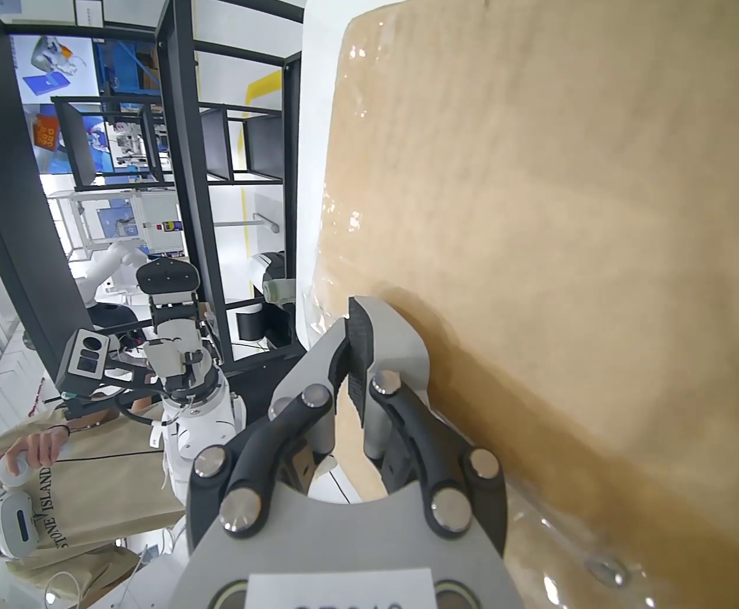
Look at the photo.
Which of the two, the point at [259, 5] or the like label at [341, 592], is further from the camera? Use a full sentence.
In this photo, of the point at [259, 5] and the like label at [341, 592], the more distant one is the point at [259, 5].

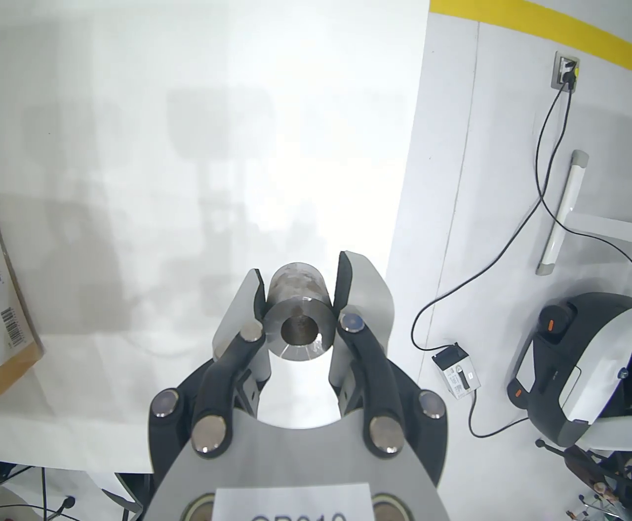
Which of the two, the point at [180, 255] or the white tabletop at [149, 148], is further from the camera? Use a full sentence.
In this photo, of the point at [180, 255] and the white tabletop at [149, 148], the more distant one is the point at [180, 255].

